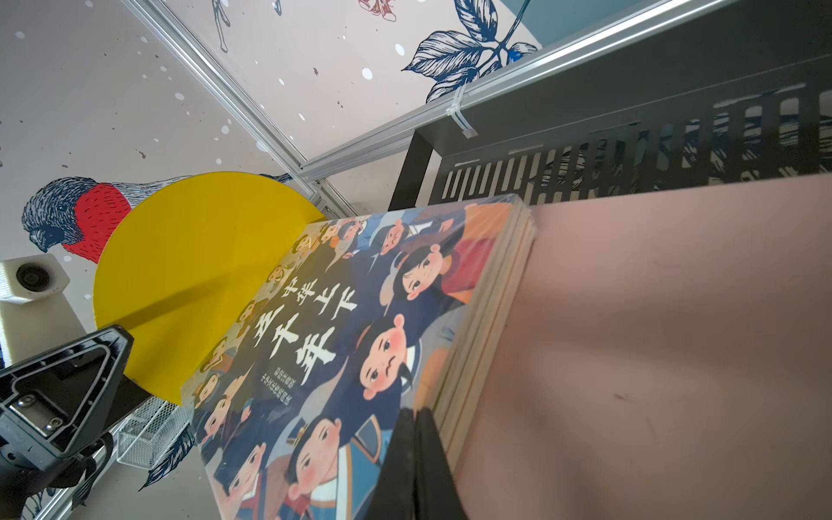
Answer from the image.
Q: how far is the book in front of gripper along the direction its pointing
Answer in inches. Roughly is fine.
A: Roughly 2 inches
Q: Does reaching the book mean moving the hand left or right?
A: Left
